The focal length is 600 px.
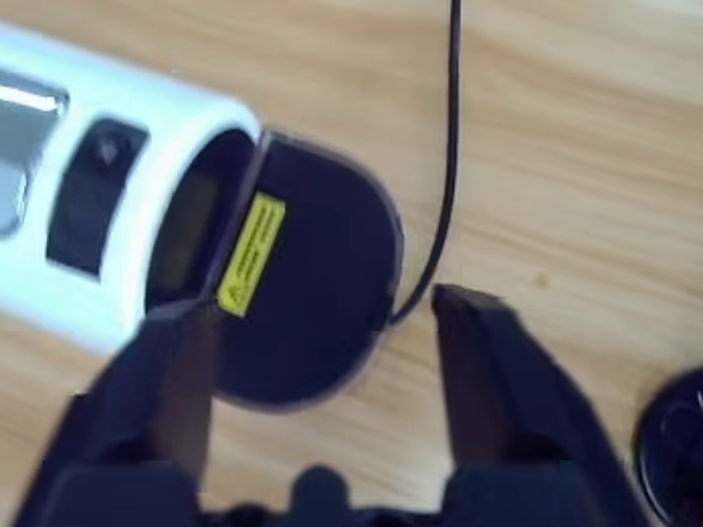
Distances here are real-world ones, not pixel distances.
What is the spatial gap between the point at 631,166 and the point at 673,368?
12.8 centimetres

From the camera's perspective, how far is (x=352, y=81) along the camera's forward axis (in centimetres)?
41.9

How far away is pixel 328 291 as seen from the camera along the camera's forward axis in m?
0.22

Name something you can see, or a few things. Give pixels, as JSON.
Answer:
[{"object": "black cable", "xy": [455, 57]}]

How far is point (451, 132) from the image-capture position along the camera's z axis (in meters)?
0.40

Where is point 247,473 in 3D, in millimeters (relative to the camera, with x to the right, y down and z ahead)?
(-67, 136, 375)

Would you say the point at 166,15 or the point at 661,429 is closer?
the point at 661,429

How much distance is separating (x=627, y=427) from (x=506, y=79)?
232mm

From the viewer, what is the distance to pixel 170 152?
0.18m

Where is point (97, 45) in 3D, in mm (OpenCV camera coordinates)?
(-182, -156, 438)

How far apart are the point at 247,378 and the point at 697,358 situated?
0.950ft

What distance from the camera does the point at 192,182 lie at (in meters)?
0.23

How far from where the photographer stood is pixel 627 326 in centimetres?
37.6

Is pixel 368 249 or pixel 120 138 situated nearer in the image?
pixel 120 138

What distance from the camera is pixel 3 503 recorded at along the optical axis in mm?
381

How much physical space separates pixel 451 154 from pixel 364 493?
22.4cm

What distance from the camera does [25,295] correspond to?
0.19m

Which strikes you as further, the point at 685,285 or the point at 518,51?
the point at 518,51
